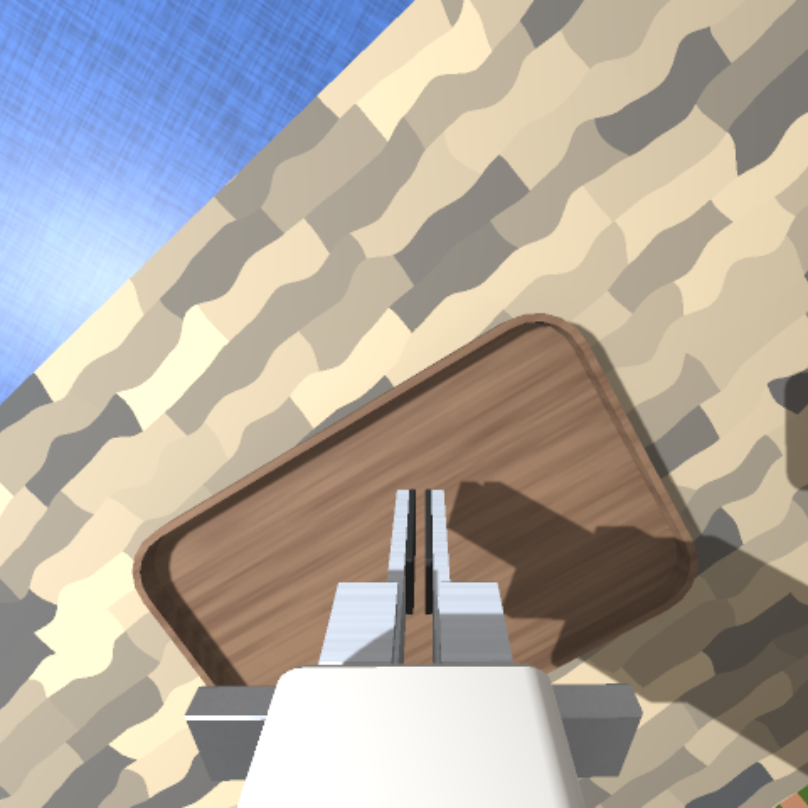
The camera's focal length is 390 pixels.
Should the gripper go up or down in the onboard camera view so it's aimed squarely at the surface at (66, 344)? Reply in plain English.
Answer: Up in the wrist-cam view.
Is the target, the tray located at (510, 507), left or right of where the fingers are? Reply in plain English.
Answer: Right for the tray located at (510, 507).
For the hand to aim right at the surface at (376, 9), up or down according to its camera? Reply in plain English.
Answer: Move up in the image.
Moving forward 40 mm along where it's aimed, does the hand stay short of the tray located at (510, 507)? Reply YES or NO.
Answer: NO
